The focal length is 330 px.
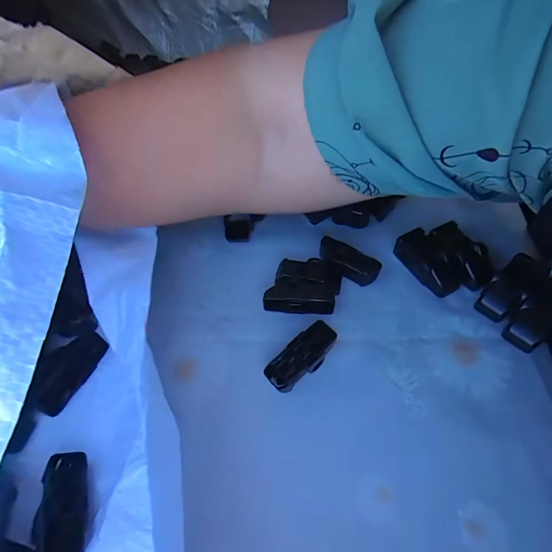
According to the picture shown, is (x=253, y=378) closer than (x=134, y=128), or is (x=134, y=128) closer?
(x=134, y=128)

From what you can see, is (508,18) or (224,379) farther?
(224,379)

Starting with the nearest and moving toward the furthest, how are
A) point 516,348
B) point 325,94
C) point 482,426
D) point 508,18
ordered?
point 508,18
point 325,94
point 482,426
point 516,348

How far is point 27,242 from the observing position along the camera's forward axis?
0.098 meters

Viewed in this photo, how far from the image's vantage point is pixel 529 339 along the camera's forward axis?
0.198 metres

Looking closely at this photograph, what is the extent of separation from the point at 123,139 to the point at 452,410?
0.767 ft

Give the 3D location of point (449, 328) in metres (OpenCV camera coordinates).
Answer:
(0.112, 0.034, 0.214)

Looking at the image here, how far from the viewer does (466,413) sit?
0.603 feet

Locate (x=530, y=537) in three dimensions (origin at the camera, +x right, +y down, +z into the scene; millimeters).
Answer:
(117, 120, 152)

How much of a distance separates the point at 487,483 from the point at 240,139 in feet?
0.720

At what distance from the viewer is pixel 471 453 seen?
172mm

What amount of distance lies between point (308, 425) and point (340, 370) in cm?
3.8

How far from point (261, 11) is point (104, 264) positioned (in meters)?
0.355

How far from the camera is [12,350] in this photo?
0.083 meters

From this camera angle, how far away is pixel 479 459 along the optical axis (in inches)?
6.69

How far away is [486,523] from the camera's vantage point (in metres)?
0.157

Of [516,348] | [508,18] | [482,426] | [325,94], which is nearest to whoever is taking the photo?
[508,18]

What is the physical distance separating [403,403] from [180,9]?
499mm

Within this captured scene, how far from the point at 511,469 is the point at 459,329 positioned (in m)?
0.078

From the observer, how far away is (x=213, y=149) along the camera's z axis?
0.184 meters

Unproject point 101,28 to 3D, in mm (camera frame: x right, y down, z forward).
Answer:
(-234, -333, 446)

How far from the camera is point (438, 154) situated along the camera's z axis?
15.2cm

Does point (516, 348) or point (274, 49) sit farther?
point (516, 348)
